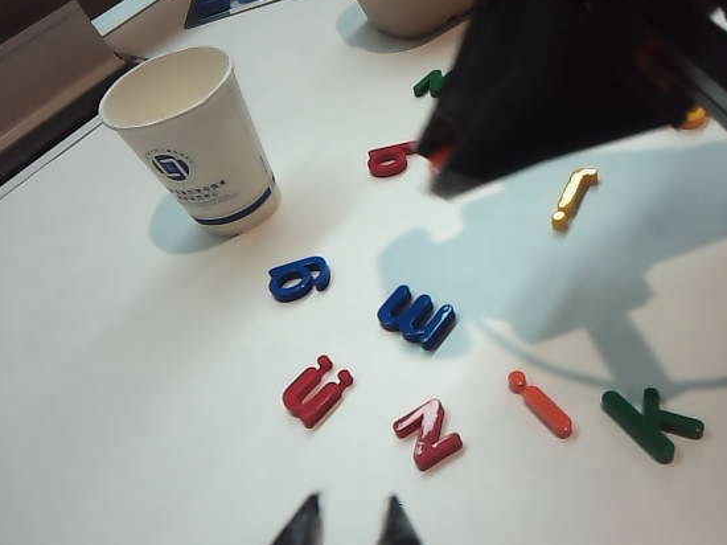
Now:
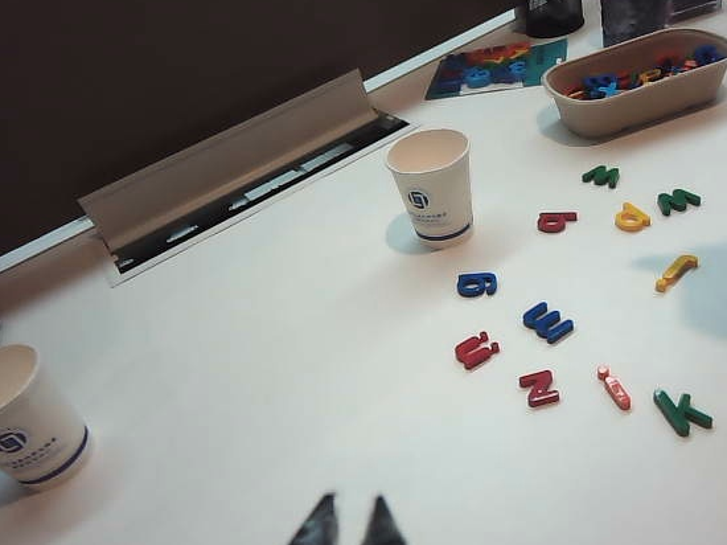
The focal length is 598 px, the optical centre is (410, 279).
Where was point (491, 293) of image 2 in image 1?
[322, 287]
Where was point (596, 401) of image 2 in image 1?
[518, 432]
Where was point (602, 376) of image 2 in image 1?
[517, 388]
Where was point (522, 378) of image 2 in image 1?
[399, 424]
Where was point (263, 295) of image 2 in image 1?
out of view
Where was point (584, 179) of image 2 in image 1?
[417, 92]
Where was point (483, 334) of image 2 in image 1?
[322, 359]
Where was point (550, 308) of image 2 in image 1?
[415, 293]
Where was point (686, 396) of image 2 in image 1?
[651, 392]
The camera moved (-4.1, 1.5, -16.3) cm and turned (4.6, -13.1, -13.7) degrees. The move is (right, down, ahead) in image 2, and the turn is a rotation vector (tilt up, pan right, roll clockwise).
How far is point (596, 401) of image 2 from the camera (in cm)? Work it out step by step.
In image 1: (518, 432)
Lens distortion: small
Without the rotation = (518, 432) rotated by (-4.6, 13.1, 13.7) degrees = (621, 537)
Disparity in y = 537 - 401 = 136 px
Pixels from centre = 537 - 279 = 258 px
Depth = (focal length * move down - pixels from centre * move ahead) / disparity = (598 * 1.5 - 258 * (-16.3)) / 136 = (897 - (-4205.4)) / 136 = 5102.4 / 136 = 37.5 cm
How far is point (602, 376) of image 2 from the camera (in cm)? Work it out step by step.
In image 1: (517, 388)
Lens distortion: small
Without the rotation = (517, 388) rotated by (-4.6, 13.1, 13.7) degrees = (631, 489)
Disparity in y = 489 - 376 = 113 px
Pixels from centre = 489 - 279 = 210 px
Depth = (focal length * move down - pixels from centre * move ahead) / disparity = (598 * 1.5 - 210 * (-16.3)) / 113 = (897 - (-3423)) / 113 = 4320 / 113 = 38.2 cm
